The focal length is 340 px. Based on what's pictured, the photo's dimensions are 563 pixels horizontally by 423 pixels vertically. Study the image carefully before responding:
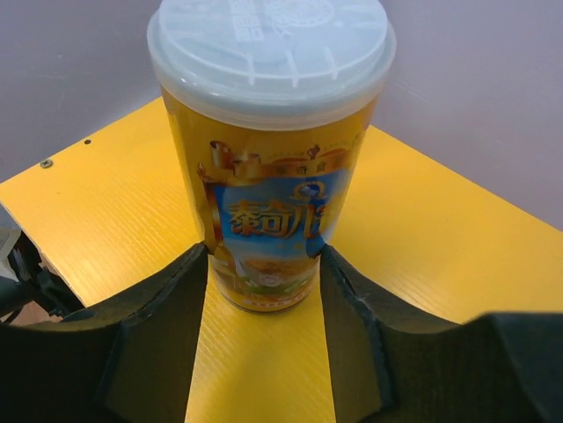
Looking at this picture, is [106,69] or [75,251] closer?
[75,251]

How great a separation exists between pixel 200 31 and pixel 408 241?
18.5 centimetres

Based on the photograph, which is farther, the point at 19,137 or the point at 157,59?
the point at 19,137

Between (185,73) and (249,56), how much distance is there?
15 mm

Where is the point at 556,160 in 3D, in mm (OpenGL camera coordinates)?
(332, 58, -405)

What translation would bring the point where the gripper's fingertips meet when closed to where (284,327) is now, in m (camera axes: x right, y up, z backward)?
(0.009, -0.044, -0.035)

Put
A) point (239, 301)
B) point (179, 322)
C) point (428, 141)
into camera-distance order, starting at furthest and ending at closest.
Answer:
point (428, 141)
point (239, 301)
point (179, 322)

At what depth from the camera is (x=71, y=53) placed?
1.868ft

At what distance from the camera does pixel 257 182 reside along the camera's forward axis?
95 mm

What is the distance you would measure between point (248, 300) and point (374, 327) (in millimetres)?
112

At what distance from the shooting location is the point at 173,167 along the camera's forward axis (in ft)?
0.811

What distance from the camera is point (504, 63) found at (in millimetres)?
390

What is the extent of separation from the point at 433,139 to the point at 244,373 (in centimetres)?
46.2

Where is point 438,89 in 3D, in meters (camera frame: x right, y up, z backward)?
(0.218, 0.164, -0.465)

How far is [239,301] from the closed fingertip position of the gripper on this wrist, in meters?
0.042

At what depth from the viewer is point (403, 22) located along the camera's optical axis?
0.451 m

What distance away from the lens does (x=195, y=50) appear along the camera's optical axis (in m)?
0.078

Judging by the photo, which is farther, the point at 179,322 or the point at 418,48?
the point at 418,48

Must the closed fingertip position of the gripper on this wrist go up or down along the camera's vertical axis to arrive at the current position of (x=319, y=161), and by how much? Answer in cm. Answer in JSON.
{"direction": "up", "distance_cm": 3.2}

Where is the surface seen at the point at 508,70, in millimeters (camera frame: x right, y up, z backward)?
(265, 159, -390)

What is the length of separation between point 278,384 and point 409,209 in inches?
5.60

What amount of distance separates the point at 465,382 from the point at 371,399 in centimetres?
3.6

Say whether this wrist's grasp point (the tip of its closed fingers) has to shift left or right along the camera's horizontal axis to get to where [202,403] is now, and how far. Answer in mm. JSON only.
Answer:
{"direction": "left", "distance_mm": 30}

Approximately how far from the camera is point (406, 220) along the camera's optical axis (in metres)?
0.230

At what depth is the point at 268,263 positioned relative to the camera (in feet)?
0.442

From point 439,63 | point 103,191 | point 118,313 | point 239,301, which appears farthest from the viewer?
point 439,63

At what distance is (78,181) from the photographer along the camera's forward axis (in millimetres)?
236
